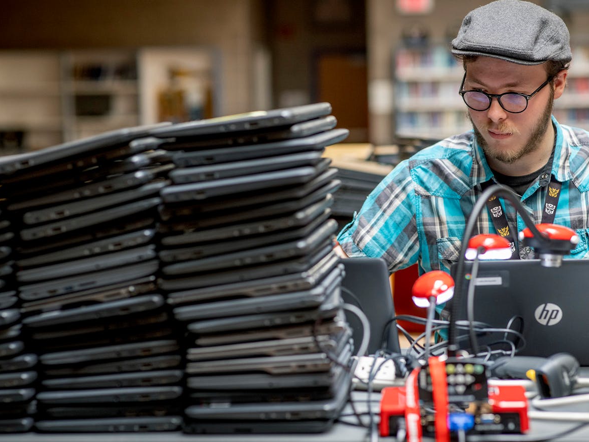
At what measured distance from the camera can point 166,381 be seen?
110 centimetres

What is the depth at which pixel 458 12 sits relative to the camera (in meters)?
8.33

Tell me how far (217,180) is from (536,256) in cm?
93

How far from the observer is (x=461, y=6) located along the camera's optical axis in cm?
836

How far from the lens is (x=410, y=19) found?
8355 mm

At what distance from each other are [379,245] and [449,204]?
20cm

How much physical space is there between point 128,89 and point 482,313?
7.97 m

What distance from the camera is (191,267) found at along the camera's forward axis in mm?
1068

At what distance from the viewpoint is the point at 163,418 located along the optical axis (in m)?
1.10

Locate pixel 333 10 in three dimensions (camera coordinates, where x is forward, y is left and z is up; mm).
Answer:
(9978, -534, 2852)

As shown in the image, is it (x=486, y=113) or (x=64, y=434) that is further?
(x=486, y=113)

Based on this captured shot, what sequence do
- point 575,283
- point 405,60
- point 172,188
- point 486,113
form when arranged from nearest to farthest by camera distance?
point 172,188
point 575,283
point 486,113
point 405,60

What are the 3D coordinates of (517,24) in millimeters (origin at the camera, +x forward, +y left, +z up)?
(1630, -493, 433)

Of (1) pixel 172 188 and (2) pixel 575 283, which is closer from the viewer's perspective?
(1) pixel 172 188

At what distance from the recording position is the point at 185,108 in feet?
29.0

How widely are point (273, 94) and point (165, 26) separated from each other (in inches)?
78.2

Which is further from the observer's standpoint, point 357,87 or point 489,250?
point 357,87

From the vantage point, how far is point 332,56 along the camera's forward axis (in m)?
10.5

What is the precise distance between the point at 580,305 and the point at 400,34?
7458mm

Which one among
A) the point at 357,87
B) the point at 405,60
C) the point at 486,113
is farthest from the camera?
the point at 357,87

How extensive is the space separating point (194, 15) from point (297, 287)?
28.8ft

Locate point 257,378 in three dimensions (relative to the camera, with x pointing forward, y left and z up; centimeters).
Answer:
(107, 5, -23)

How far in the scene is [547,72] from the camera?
1652mm
